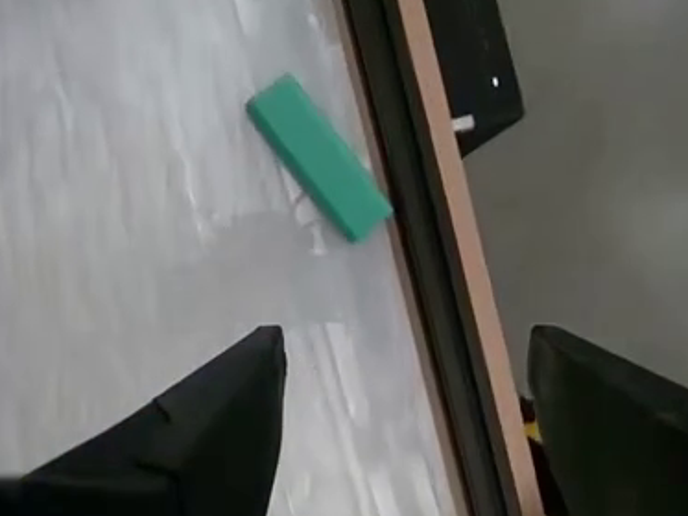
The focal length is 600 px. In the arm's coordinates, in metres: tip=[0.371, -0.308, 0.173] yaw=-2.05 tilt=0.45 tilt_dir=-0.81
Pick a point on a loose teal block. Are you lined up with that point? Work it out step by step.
Loose teal block: pixel (320, 159)
Going straight down, the gripper lands at: (307, 319)
Offset right in the picture ≈ 0.002 m
Offset up in the picture ≈ 0.071 m
Picture right, in the arm's axes = (cos(yaw), sin(yaw)) = (cos(-2.05), sin(-2.05)) = (-0.461, -0.887)
Picture up, in the arm's axes = (-sin(yaw), cos(yaw)) = (0.887, -0.461)
Move = offset right × picture right + offset up × picture up = 0.002 × (-0.461, -0.887) + 0.071 × (0.887, -0.461) = (0.062, -0.035) m
Goal = tip + move = (0.371, -0.308) + (0.062, -0.035) = (0.433, -0.343) m
Length of the move = √(0.062² + (-0.035)²) = 0.071 m
Lined up (within 0.02 m)? 0.071 ≥ 0.02, so no
